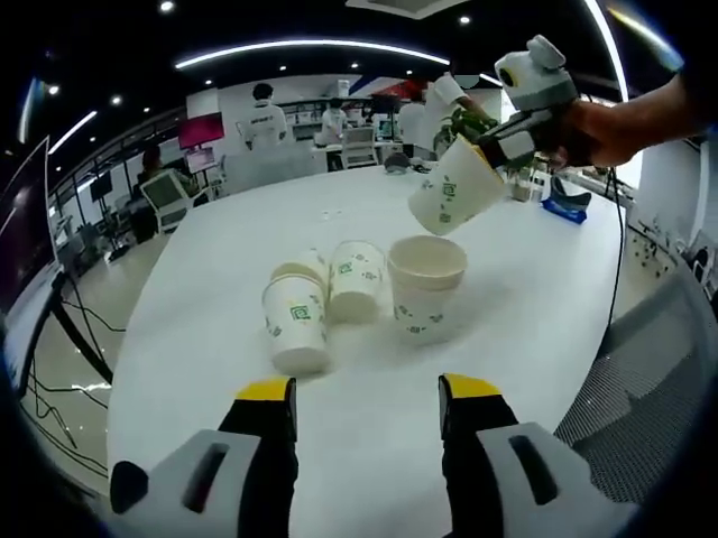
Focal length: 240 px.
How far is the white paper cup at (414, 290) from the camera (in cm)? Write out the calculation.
True size ≈ 5.5 cm
Edges: (393, 290), (454, 290)
Size in the image = 454 - 393 = 61 px
Distance from the camera = focal length · true size / size in the image = 240 · 5.5 / 61 = 21.6 cm
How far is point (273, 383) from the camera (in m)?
0.093
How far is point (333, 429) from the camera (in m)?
0.171
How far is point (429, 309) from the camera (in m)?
0.208
